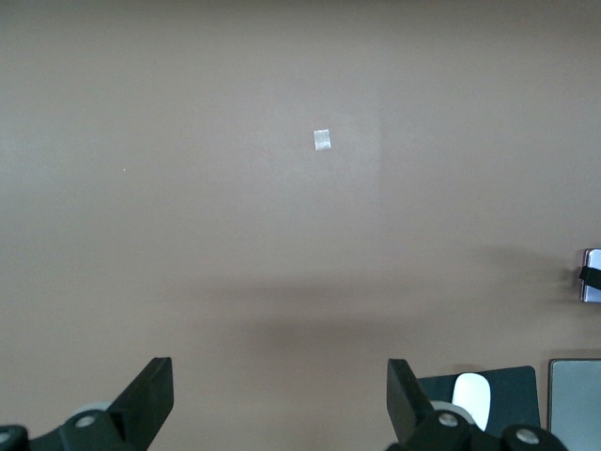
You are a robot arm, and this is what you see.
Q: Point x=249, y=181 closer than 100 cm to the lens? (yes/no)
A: yes
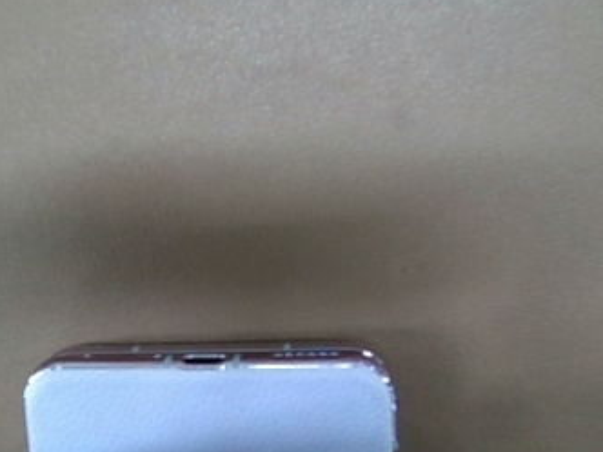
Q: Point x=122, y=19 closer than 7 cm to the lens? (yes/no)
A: no
